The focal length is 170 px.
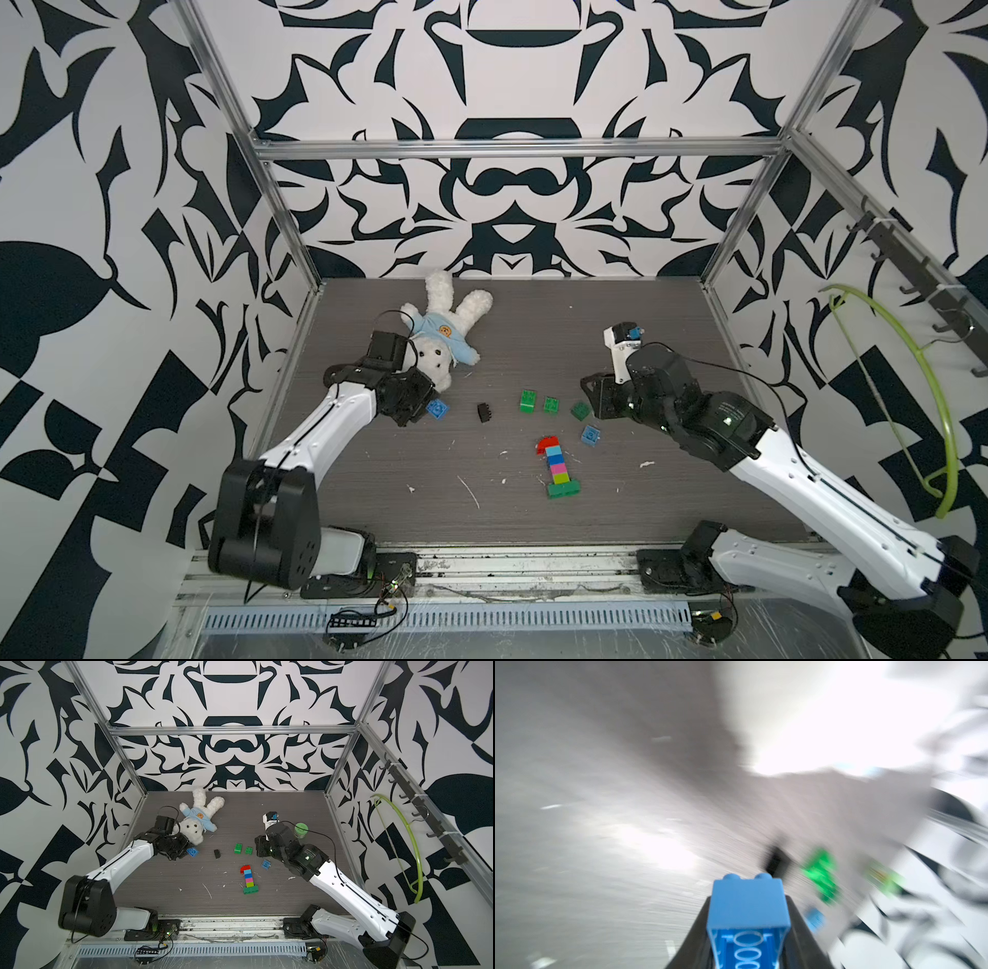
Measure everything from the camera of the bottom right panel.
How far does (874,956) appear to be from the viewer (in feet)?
2.014

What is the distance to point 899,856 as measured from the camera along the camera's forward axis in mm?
649

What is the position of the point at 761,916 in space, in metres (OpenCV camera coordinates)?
(0.006, 0.037, 0.064)

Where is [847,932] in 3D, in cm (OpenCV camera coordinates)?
(40.3, 46.1, 68.3)

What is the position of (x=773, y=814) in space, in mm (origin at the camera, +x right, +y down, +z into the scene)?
(32, 5, 200)

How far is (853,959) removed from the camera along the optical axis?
0.642 metres

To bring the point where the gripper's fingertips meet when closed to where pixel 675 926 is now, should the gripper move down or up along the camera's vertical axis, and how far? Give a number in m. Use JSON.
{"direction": "down", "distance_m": 0.071}

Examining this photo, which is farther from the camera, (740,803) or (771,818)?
(771,818)

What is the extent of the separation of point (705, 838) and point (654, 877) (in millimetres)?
54

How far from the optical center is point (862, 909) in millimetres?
688

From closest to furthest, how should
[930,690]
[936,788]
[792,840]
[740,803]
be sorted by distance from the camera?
[930,690] < [740,803] < [792,840] < [936,788]

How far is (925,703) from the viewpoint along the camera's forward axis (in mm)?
70

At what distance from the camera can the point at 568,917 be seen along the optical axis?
0.130 meters

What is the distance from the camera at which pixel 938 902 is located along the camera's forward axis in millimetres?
583

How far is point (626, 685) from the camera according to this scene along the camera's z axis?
97mm

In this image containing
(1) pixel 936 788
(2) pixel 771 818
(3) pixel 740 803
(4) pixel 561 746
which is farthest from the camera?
(1) pixel 936 788

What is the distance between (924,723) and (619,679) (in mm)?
153

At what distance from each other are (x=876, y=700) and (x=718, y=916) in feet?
0.322

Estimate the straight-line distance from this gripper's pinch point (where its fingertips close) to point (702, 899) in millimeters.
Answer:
121

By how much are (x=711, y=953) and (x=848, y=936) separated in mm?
846

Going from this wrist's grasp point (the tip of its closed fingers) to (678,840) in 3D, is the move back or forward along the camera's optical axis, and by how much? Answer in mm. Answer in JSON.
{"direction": "forward", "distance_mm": 57}

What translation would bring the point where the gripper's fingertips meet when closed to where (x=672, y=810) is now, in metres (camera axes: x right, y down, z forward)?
(-0.059, -0.050, 0.044)

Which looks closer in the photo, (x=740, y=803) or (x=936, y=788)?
(x=740, y=803)

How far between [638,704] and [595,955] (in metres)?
0.202

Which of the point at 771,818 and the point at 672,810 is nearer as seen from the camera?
the point at 672,810

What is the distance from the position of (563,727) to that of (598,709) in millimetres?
19

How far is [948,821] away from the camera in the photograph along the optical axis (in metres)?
0.630
